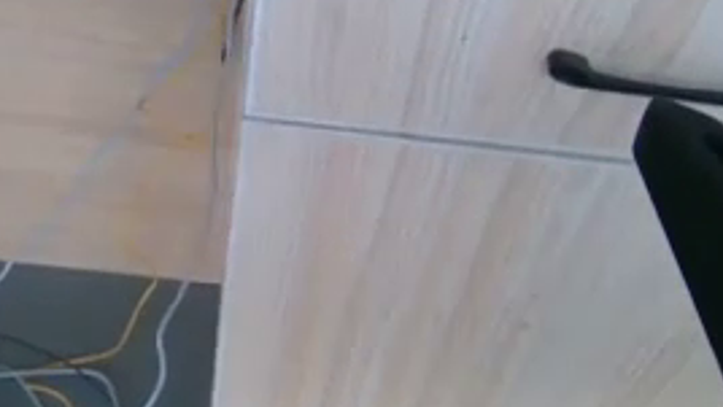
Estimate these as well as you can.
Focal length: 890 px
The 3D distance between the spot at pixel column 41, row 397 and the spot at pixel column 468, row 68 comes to 3 ft.
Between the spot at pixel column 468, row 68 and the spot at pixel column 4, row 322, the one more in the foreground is the spot at pixel column 468, row 68.
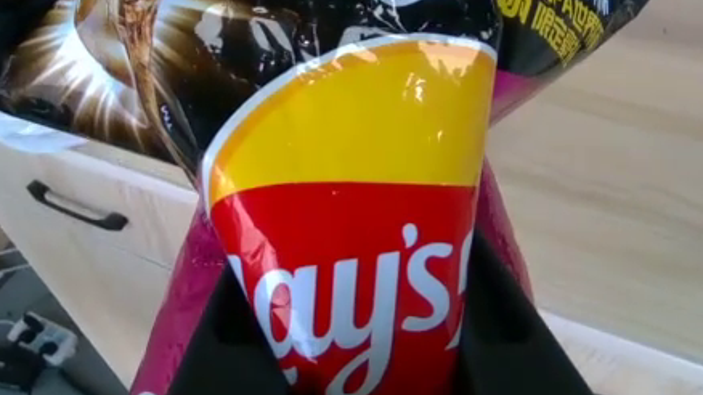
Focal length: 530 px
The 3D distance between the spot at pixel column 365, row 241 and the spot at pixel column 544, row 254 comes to 1 ft.
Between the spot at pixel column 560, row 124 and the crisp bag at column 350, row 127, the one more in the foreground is the crisp bag at column 350, row 127.
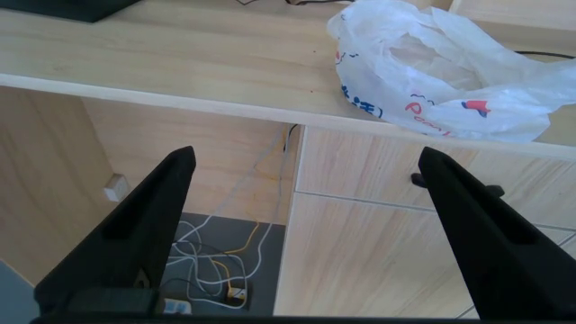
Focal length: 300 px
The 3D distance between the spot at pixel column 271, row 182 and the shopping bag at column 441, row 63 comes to 3 ft.
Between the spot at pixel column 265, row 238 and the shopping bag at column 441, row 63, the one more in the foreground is the shopping bag at column 441, row 63.
